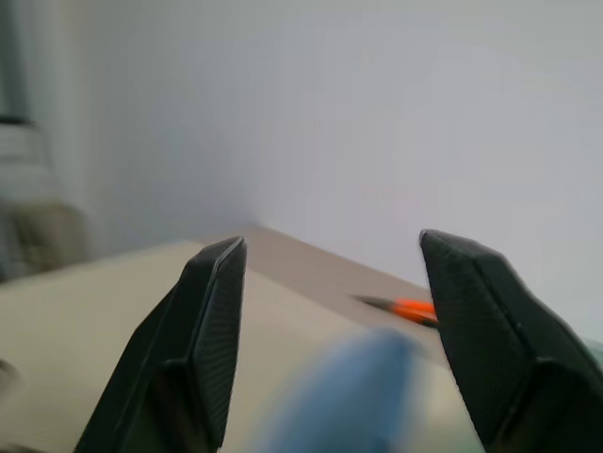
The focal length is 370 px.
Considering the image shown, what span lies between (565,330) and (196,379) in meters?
0.061

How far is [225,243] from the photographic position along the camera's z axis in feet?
0.295

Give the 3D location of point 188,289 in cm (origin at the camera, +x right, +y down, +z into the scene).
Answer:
(-2.0, 1.2, 7.0)

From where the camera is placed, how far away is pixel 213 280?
7.1 cm

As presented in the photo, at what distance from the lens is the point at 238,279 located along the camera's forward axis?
8.7cm

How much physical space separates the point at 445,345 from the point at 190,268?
2.32 inches

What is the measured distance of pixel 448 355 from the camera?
0.271ft

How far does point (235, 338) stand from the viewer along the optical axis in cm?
8.3

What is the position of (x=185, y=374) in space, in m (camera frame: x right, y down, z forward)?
(-0.018, 0.023, 0.058)

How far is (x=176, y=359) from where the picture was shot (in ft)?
0.189

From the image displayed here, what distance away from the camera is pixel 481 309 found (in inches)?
2.66

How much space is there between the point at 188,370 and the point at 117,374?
0.040ft

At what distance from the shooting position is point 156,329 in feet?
0.209

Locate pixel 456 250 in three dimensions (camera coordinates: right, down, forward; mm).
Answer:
(34, 5, 80)

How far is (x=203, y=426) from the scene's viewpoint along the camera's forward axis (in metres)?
0.065
